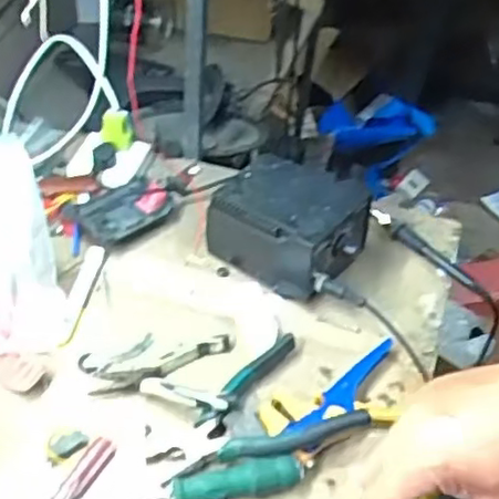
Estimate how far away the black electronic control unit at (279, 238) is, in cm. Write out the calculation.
Edges: (205, 229), (368, 229)
Actual size ≈ 18.0 cm
Apparent size = 368 - 205 = 163 px
Focal length ≈ 720 px
Depth = focal length × actual size / apparent size = 720 × 18.0 / 163 = 79.5 cm
